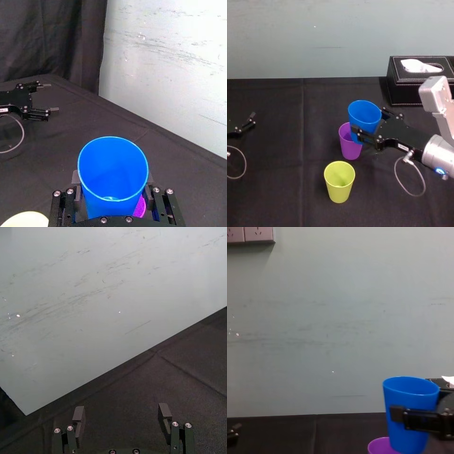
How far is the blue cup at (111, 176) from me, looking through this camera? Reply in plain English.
Maybe 18.9 cm.
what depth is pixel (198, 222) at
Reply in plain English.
Somewhere near 31.7 cm.
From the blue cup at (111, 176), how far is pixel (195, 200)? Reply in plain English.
roughly 24.3 cm
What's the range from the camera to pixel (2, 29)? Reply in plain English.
It's 66.2 cm away.
